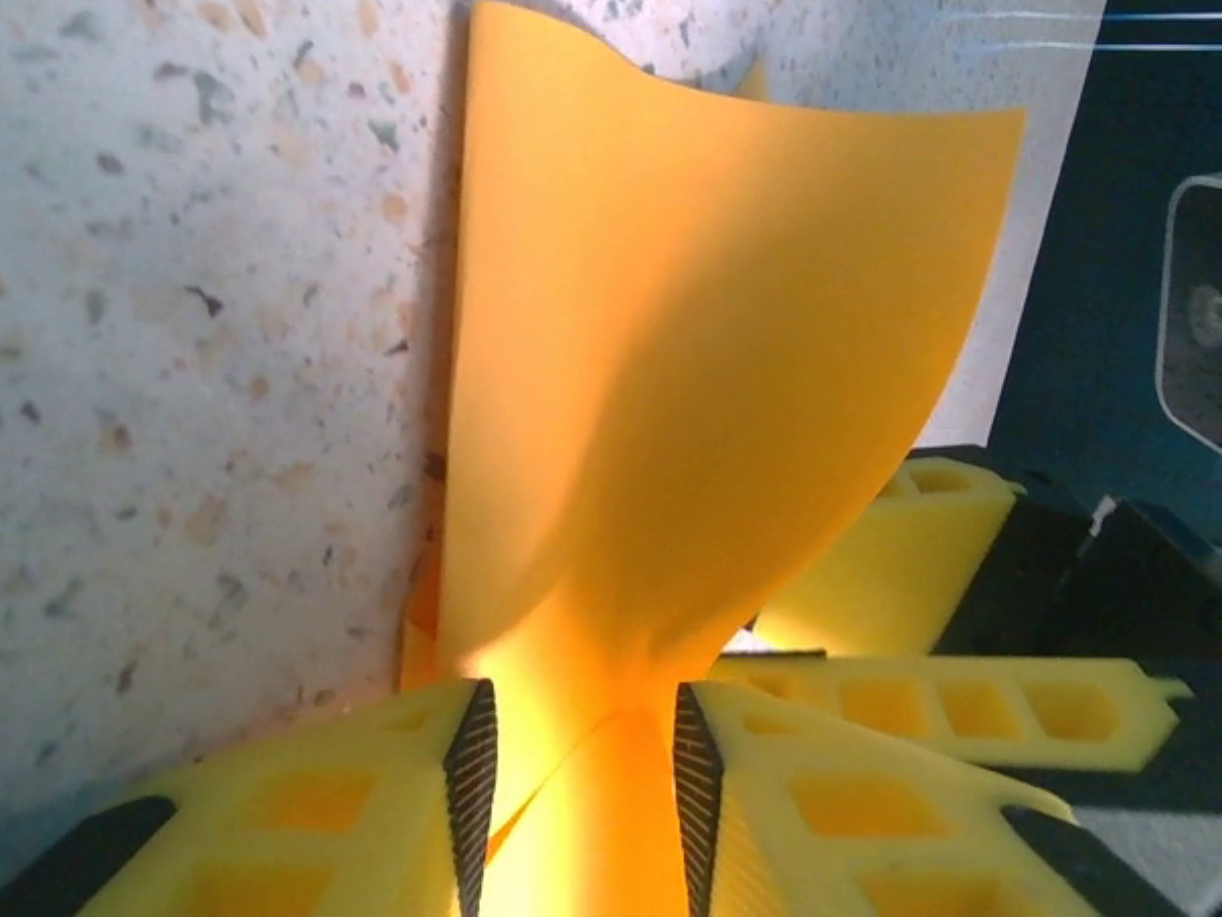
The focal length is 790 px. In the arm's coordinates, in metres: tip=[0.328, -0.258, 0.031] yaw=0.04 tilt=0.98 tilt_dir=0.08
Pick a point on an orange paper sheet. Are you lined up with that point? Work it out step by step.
Orange paper sheet: at (721, 290)
Where the gripper would land, going straight down: (492, 672)
Offset right in the picture ≈ 0.047 m
Offset up in the picture ≈ 0.040 m
Picture right, in the arm's axes = (cos(yaw), sin(yaw)) = (cos(0.04), sin(0.04)) = (0.999, 0.040)
Picture up, in the arm's axes = (-sin(yaw), cos(yaw)) = (-0.040, 0.999)
Move = offset right × picture right + offset up × picture up = 0.047 × (0.999, 0.040) + 0.040 × (-0.040, 0.999) = (0.045, 0.042) m
New position = tip + move = (0.328, -0.258) + (0.045, 0.042) = (0.373, -0.216) m
Length of the move = √(0.045² + 0.042²) = 0.062 m
Lined up (within 0.02 m)? 0.062 ≥ 0.02, so no
